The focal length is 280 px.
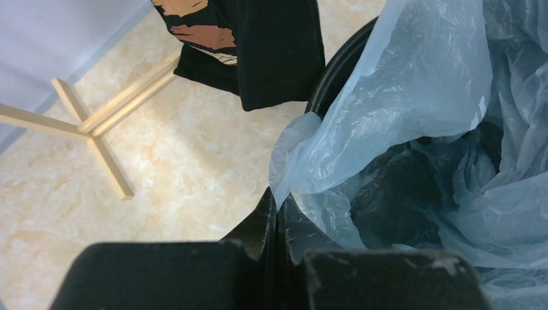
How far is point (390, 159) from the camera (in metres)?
0.340

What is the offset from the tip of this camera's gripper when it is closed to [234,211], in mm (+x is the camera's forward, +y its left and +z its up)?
(310, 73, -73)

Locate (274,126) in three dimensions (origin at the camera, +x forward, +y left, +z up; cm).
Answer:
(47.4, 0.6, 4.9)

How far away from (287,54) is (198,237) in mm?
372

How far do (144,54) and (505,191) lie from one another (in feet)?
1.883

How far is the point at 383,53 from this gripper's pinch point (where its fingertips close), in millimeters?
95

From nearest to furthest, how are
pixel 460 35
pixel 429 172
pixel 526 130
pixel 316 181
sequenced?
pixel 316 181 → pixel 460 35 → pixel 526 130 → pixel 429 172

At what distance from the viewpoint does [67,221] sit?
49.3cm

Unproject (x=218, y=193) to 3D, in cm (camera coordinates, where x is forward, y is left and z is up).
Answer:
(46.7, 10.0, -6.4)

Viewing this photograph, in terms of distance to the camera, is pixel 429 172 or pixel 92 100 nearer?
pixel 429 172

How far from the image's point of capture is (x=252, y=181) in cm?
46.4

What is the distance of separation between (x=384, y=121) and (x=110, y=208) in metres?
0.497

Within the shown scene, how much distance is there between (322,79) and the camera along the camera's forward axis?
0.637 ft

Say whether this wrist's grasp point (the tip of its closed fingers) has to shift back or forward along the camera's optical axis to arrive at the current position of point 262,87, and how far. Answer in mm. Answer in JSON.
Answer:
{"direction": "forward", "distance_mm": 56}

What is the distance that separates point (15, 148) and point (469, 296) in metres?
0.723

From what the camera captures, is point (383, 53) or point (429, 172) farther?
point (429, 172)

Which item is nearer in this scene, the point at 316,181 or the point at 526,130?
the point at 316,181

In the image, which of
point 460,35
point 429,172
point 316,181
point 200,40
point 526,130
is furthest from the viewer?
point 200,40

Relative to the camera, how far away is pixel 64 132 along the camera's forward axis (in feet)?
1.439

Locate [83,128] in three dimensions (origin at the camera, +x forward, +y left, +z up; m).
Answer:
(0.471, 0.333, 0.046)

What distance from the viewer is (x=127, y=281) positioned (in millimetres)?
31

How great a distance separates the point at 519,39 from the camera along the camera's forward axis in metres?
0.198

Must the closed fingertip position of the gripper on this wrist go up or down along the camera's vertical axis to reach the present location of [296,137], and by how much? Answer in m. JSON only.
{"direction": "up", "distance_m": 0.029}

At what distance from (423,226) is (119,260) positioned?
329 millimetres

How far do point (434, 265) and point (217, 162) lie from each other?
18.13 inches

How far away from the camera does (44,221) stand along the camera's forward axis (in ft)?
1.635

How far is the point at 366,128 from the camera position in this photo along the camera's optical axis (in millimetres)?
155
